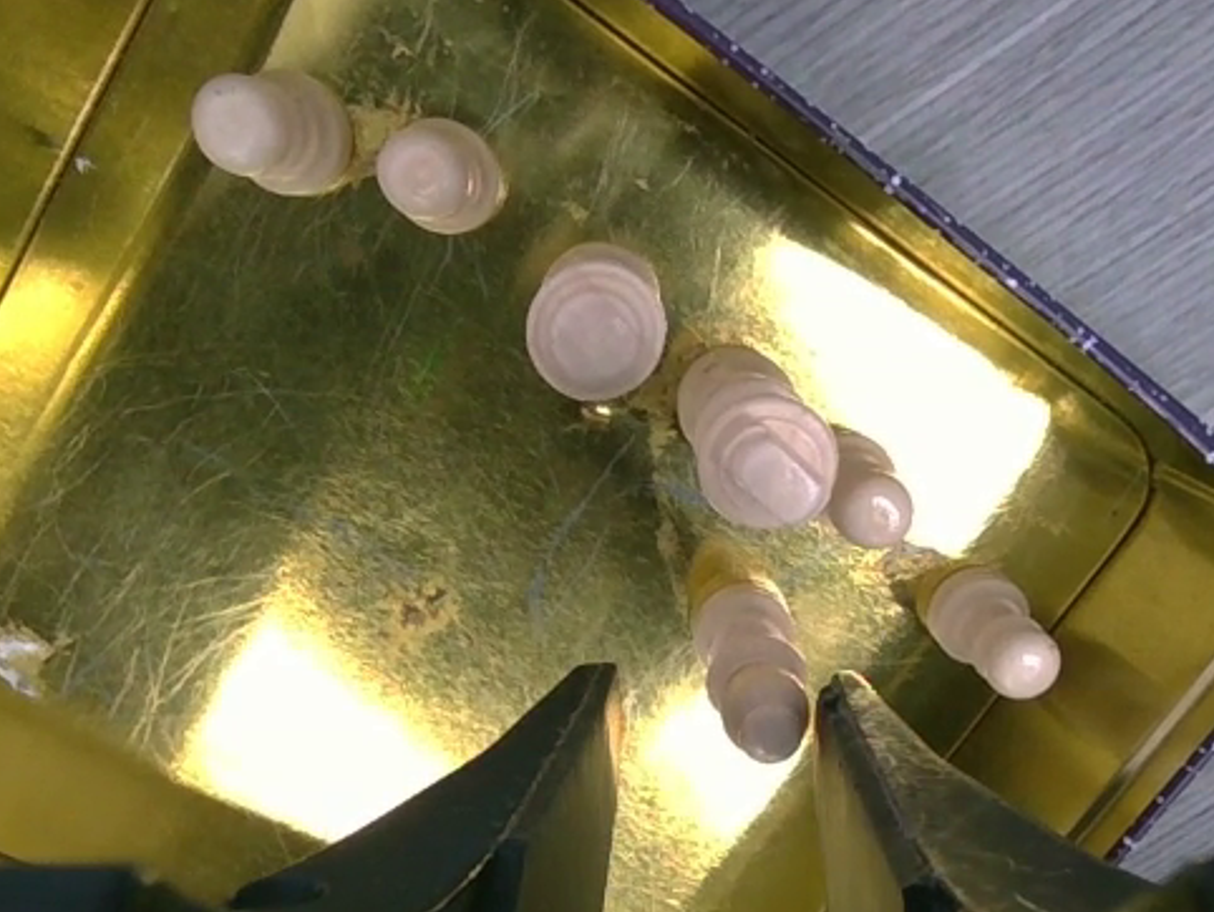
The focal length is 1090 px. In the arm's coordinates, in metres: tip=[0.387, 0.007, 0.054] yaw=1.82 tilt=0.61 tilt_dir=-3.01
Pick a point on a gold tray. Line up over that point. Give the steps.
Gold tray: at (162, 525)
Going straight down, the gripper lands at: (710, 694)
Offset right in the picture ≈ -0.086 m
Offset up in the picture ≈ 0.017 m
Picture right, in the arm's axes = (cos(yaw), sin(yaw)) = (cos(1.82), sin(1.82)) = (-0.247, 0.969)
Picture up, in the arm's axes = (-sin(yaw), cos(yaw)) = (-0.969, -0.247)
Move = offset right * picture right + offset up * picture up = -0.086 * (-0.247, 0.969) + 0.017 * (-0.969, -0.247) = (0.005, -0.088) m
Target = tip + move = (0.387, 0.007) + (0.005, -0.088) = (0.392, -0.081) m
Length of the move = sqrt(0.005^2 + (-0.088)^2) = 0.088 m
Lined up to begin with (within 0.02 m)? 0.088 >= 0.02, so no
